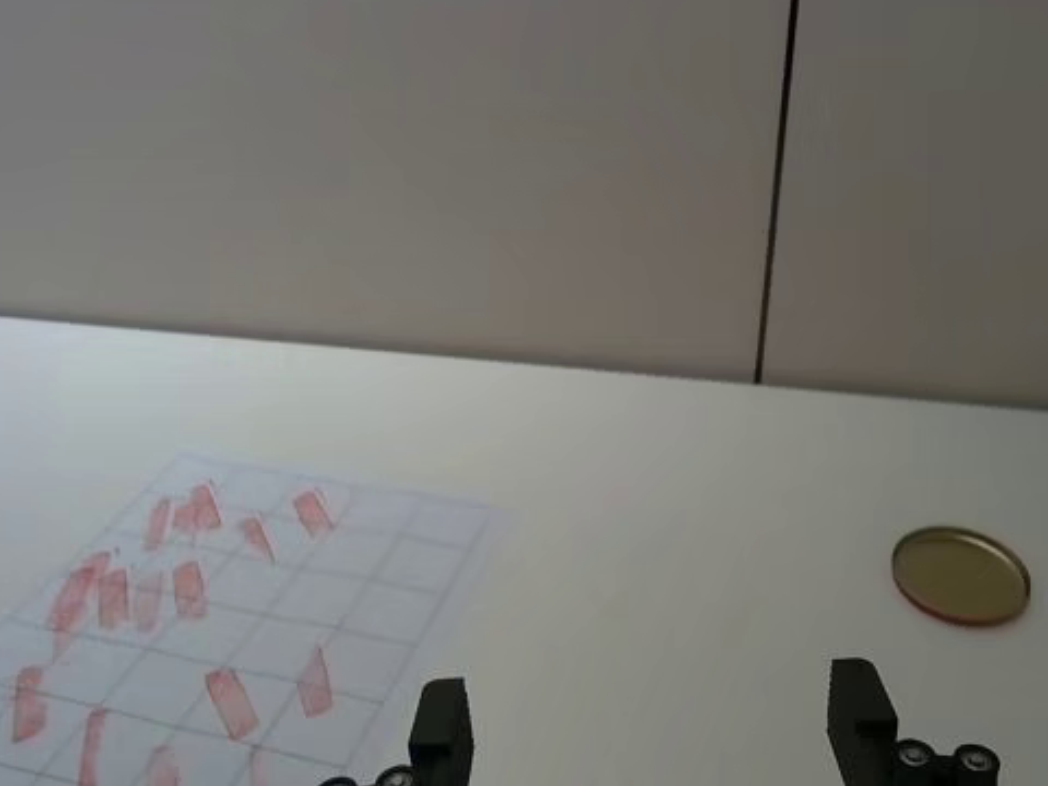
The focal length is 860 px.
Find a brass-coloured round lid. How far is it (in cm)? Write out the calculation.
Location: (957, 573)
Edge pixels: (893, 554), (1027, 599)
Span in pixels = sqrt((1027 - 893)^2 + (599 - 554)^2) = 141 px
Physical span: about 6.4 cm
Distance from the camera = focal length * physical span / span in pixels = 860 * 6.4 / 141 = 39.0 cm
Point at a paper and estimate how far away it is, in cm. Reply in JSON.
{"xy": [136, 736], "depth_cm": 35.5}
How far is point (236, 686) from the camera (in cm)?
37.3
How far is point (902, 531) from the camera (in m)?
0.441
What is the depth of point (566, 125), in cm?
47.0
